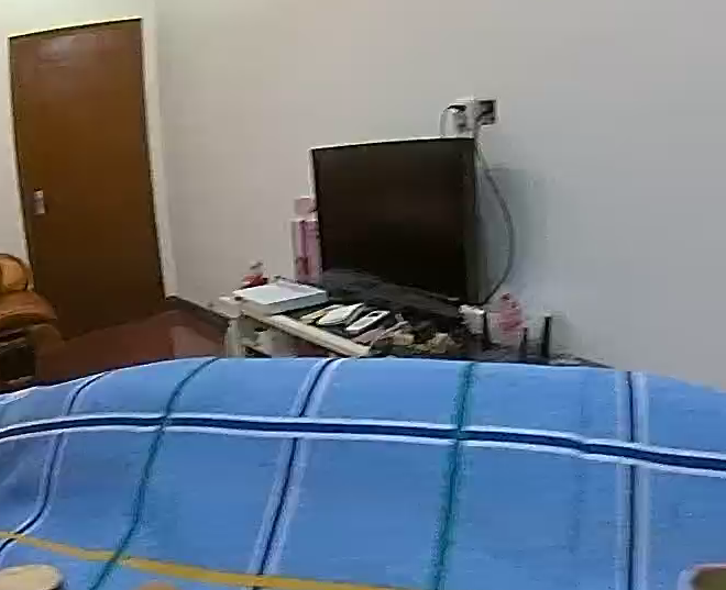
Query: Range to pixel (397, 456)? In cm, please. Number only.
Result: 30.0
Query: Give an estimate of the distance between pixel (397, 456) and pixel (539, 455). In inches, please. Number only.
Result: 2.5
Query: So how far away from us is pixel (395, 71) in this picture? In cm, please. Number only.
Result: 213.7
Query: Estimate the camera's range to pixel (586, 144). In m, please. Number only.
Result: 1.537
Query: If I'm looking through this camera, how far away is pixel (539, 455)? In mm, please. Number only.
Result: 284
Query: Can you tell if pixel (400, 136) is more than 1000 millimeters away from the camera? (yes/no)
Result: Yes
